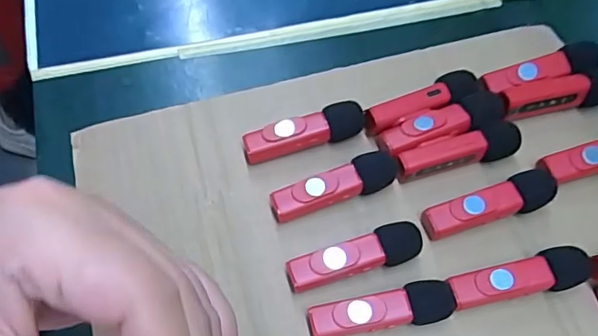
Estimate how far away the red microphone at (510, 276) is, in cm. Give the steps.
Edges: (454, 299), (591, 260)
Actual size across the line of sight ≈ 6.6 cm
Apparent size = √((591 - 454)² + (299 - 260)²) = 142 px
Focal length ≈ 510 px
Distance = focal length · actual size / apparent size = 510 · 6.6 / 142 = 23.7 cm
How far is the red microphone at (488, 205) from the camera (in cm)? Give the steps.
Edges: (423, 230), (555, 180)
Actual size across the line of sight ≈ 7.0 cm
Apparent size = √((555 - 423)² + (230 - 180)²) = 141 px
Distance = focal length · actual size / apparent size = 510 · 7.0 / 141 = 25.3 cm
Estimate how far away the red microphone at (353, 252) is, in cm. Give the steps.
Edges: (286, 274), (421, 237)
Actual size across the line of sight ≈ 6.8 cm
Apparent size = √((421 - 286)² + (274 - 237)²) = 140 px
Distance = focal length · actual size / apparent size = 510 · 6.8 / 140 = 24.8 cm
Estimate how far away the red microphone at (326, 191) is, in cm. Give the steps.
Edges: (273, 214), (397, 161)
Actual size across the line of sight ≈ 6.9 cm
Apparent size = √((397 - 273)² + (214 - 161)²) = 135 px
Distance = focal length · actual size / apparent size = 510 · 6.9 / 135 = 26.1 cm
